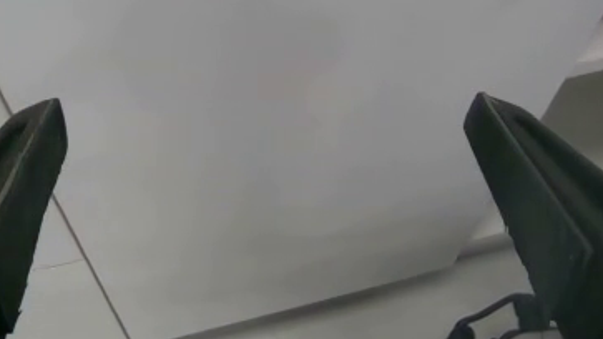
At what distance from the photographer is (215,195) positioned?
394mm

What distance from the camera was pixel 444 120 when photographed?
416mm

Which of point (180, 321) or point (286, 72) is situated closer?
point (286, 72)

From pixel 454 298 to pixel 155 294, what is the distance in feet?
1.44

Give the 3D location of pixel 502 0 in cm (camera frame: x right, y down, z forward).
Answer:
(11.6, -9.9, 33.0)

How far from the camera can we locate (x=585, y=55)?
18.27 inches

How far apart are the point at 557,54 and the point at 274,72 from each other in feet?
0.69

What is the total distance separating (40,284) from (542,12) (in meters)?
0.41

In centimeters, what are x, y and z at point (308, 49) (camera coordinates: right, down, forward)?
(0.3, -6.7, 30.7)

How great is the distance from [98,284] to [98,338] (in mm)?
117

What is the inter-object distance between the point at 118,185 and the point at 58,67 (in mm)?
110

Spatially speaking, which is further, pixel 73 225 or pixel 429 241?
pixel 429 241

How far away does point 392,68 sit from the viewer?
34.6cm

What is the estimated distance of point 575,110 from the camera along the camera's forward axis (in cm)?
81.2

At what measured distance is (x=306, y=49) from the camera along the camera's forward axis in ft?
1.00

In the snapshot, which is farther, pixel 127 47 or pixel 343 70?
pixel 343 70

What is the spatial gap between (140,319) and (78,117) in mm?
303

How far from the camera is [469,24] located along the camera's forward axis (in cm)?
33.8

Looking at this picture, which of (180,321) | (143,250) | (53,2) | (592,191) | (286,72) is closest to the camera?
(592,191)

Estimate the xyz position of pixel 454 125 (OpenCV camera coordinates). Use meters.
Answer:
(0.112, -0.033, 0.425)

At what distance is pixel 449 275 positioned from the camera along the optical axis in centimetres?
79.2

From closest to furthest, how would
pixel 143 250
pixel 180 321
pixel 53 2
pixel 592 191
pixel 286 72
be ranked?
pixel 592 191 → pixel 53 2 → pixel 286 72 → pixel 143 250 → pixel 180 321

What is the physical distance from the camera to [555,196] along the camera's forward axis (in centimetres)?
10.2
